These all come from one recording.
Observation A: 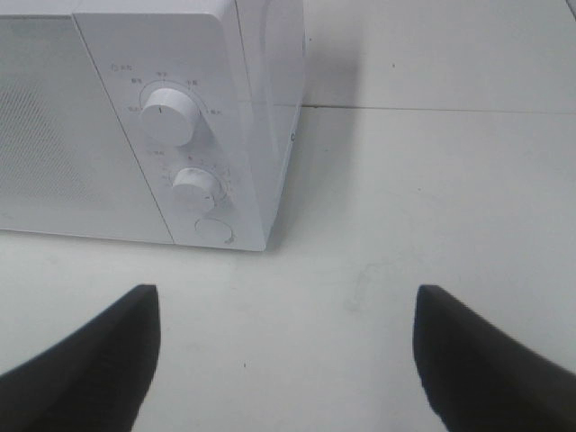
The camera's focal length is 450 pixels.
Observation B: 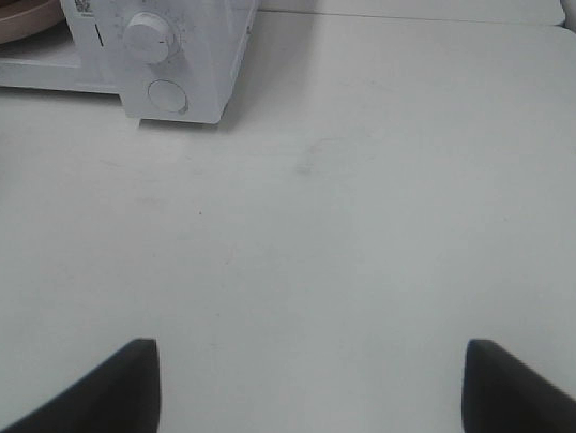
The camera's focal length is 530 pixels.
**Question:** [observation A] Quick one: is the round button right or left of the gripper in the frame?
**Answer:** left

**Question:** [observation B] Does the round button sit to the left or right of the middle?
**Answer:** left

